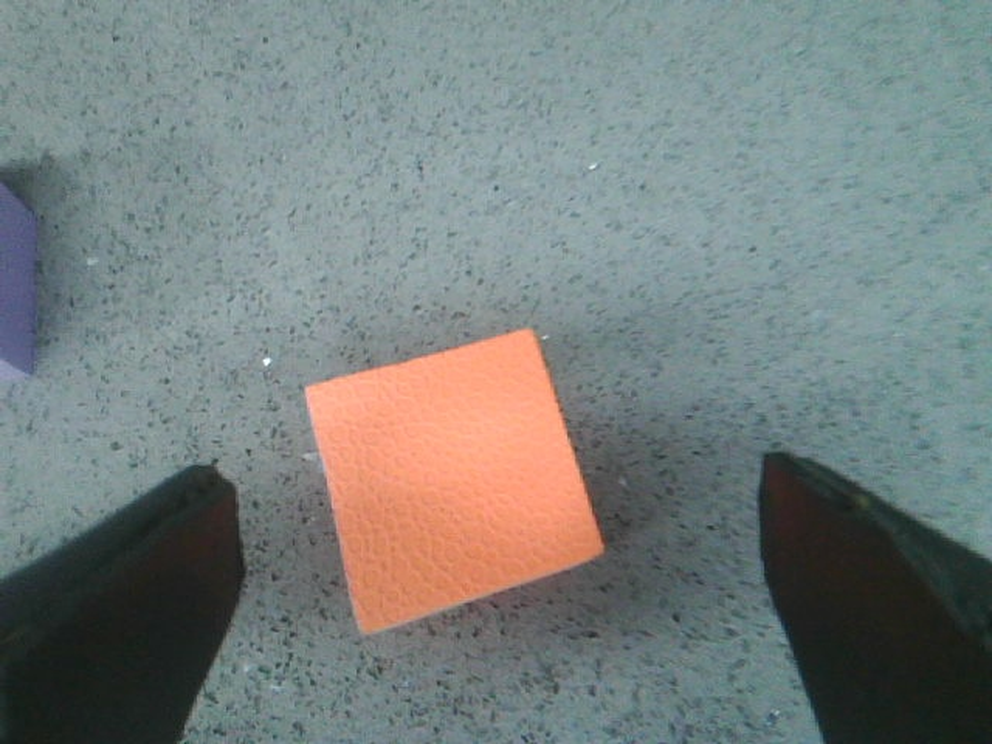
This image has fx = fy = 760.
The physical width of the orange cube located at (451, 473) comes out to 60 mm.
In the comparison between the orange cube located at (451, 473) and the purple cube located at (13, 303), the closer to the camera is the orange cube.
distance from the purple cube located at (13, 303) to the orange cube located at (451, 473) is roughly 155 mm
